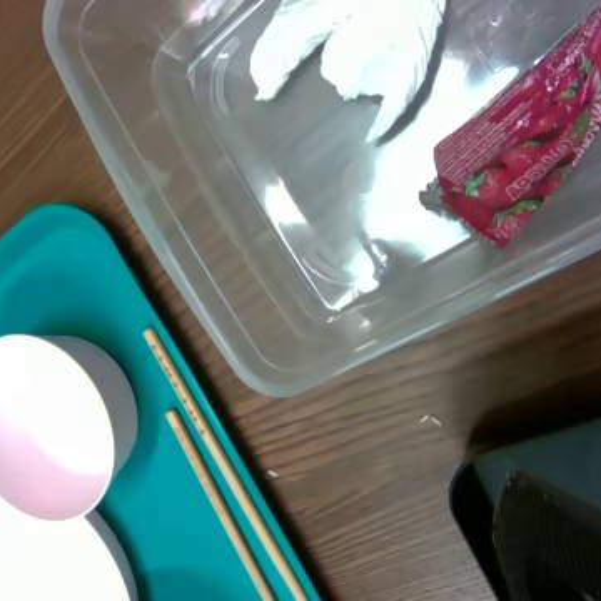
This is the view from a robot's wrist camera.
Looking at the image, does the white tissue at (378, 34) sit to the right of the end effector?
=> Yes
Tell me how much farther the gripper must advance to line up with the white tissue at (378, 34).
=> About 19.8 centimetres
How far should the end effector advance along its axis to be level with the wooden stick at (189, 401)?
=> About 20.3 centimetres
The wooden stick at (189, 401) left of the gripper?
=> Yes
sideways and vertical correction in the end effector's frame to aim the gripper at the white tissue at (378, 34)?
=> Right: 6.3 centimetres, then up: 7.9 centimetres
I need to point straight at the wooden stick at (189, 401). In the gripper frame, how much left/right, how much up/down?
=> Left: 2.8 centimetres, then down: 12.3 centimetres
